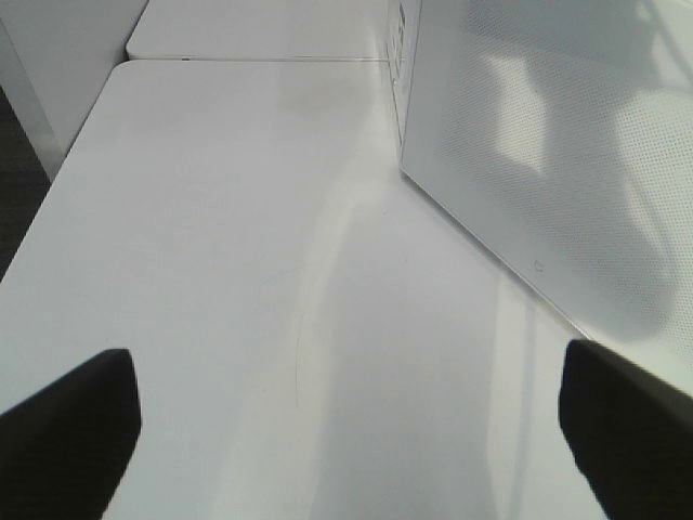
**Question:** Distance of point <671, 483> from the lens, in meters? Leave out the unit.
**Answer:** 0.084

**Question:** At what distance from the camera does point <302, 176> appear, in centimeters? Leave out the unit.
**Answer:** 56.7

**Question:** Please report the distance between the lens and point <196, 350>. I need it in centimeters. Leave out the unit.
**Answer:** 42.0

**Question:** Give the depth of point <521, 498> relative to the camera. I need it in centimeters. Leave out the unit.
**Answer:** 34.6

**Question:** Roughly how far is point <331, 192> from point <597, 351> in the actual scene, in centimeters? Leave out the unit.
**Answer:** 45.0

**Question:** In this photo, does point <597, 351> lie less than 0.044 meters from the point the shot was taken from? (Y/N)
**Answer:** N

